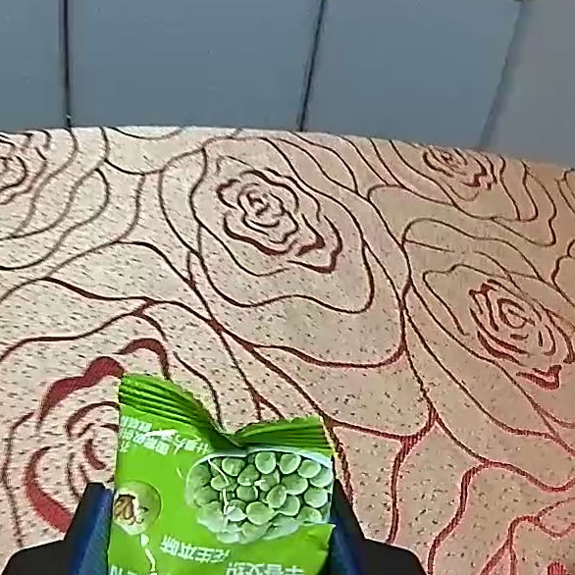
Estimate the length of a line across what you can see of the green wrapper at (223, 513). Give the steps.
Real size ≈ 4.2 cm
Opposite edges: (114, 506), (329, 521)
Size in pixels = sqrt((329 - 114)^2 + (521 - 506)^2) = 216 px
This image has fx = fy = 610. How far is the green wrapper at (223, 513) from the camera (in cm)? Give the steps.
Distance from the camera = focal length * real size / size in pixels = 610 * 4.2 / 216 = 11.9 cm
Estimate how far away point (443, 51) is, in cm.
84.5
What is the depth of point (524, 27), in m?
0.82
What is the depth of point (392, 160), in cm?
31.7
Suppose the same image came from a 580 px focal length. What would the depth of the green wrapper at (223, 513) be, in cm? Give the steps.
Distance from the camera = focal length * real size / size in pixels = 580 * 4.2 / 216 = 11.3 cm
